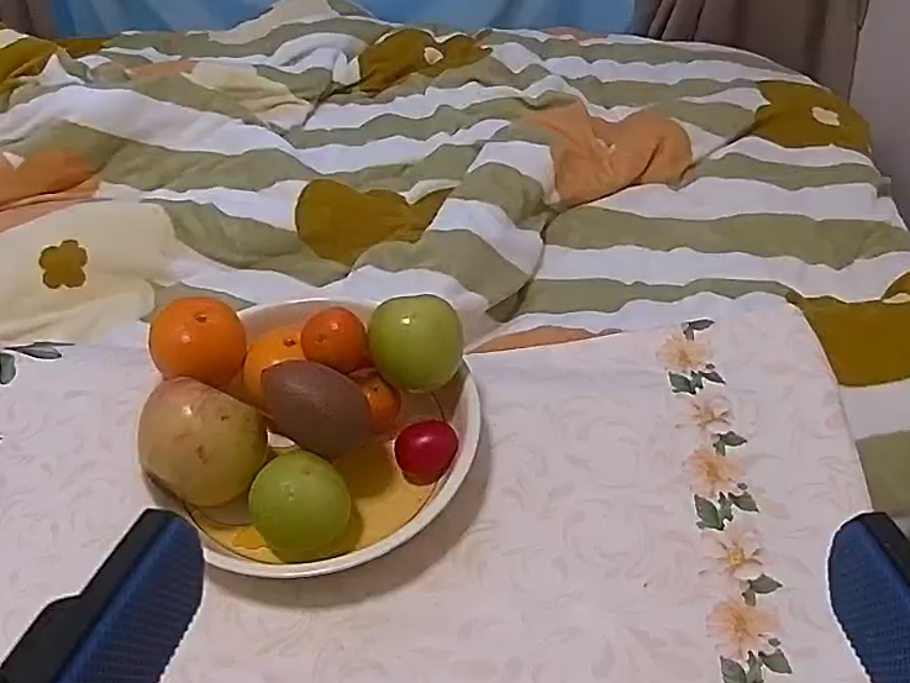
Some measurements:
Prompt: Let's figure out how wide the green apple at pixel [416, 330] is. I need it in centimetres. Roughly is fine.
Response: 5 centimeters

